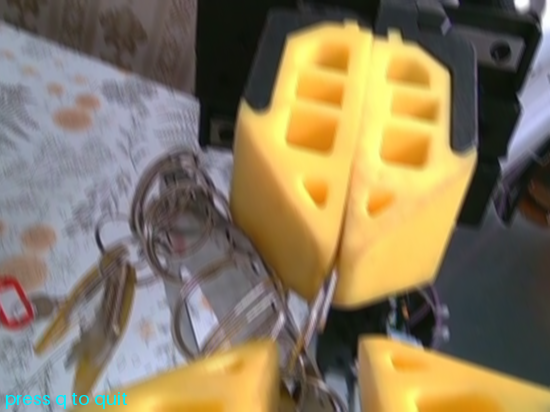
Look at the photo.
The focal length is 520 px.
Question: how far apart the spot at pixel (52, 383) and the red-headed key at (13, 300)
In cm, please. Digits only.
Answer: 7.7

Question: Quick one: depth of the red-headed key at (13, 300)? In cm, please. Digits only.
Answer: 42.6

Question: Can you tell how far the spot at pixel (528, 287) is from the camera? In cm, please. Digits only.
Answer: 67.7

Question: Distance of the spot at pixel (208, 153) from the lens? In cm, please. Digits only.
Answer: 64.1

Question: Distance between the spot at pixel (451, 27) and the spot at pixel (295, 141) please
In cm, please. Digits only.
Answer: 7.3

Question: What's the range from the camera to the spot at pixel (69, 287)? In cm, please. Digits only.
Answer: 45.3

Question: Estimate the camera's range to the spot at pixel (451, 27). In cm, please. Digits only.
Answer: 14.6

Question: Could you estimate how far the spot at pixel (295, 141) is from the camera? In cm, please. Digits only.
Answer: 10.9

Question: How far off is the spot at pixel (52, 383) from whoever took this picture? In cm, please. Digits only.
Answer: 39.5

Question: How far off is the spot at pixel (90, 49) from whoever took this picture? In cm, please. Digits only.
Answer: 75.9

